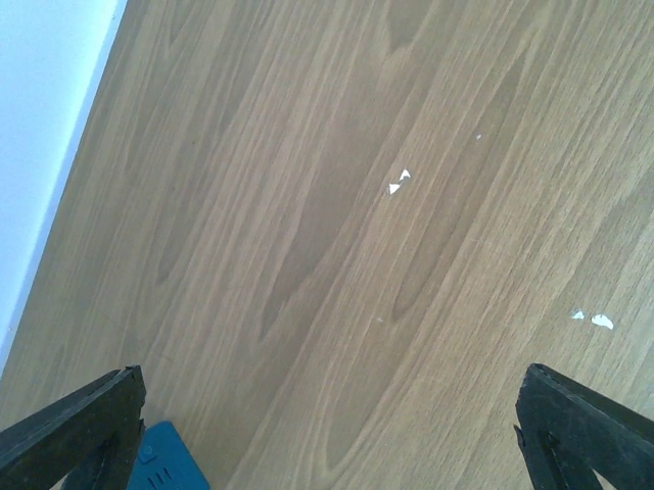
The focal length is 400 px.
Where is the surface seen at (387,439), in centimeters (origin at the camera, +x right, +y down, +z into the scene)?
(3.6, 10.8, 22.7)

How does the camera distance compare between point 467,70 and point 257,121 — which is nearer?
point 467,70

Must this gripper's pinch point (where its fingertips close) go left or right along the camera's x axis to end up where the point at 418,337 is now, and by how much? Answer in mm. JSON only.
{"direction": "right", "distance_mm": 51}

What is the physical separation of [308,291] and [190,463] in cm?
14.5

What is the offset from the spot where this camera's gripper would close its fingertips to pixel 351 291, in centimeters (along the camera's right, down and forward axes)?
(1.4, -0.9, 14.3)

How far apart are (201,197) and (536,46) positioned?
0.222 meters

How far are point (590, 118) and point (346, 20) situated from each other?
15.0cm

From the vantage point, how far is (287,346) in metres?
0.252

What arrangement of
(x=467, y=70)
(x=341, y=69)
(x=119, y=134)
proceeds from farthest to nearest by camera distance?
(x=119, y=134) > (x=341, y=69) > (x=467, y=70)

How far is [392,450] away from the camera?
22.6cm

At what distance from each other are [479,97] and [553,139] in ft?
0.145

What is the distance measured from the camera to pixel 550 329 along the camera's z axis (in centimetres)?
20.0

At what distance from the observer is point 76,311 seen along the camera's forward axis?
32.0cm

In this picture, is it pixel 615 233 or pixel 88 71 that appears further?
pixel 88 71

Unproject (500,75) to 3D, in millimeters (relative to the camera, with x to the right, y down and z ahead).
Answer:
(94, -94, 214)

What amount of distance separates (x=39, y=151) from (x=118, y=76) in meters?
0.091

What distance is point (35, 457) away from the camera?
62 millimetres

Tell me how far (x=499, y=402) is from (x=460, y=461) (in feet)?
0.128

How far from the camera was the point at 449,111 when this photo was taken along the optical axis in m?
0.223

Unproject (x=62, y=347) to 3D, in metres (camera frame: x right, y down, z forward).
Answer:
(-0.214, 0.080, 0.324)

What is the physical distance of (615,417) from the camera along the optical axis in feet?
0.216

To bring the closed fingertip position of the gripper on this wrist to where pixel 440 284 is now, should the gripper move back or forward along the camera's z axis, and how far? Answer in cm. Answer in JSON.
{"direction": "forward", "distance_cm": 12.5}

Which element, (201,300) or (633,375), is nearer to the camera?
(633,375)

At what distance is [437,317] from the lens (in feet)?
0.722

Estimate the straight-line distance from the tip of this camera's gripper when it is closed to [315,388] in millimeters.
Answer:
157

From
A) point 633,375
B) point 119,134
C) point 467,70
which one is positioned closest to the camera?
point 633,375

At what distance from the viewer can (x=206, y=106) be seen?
0.926 feet
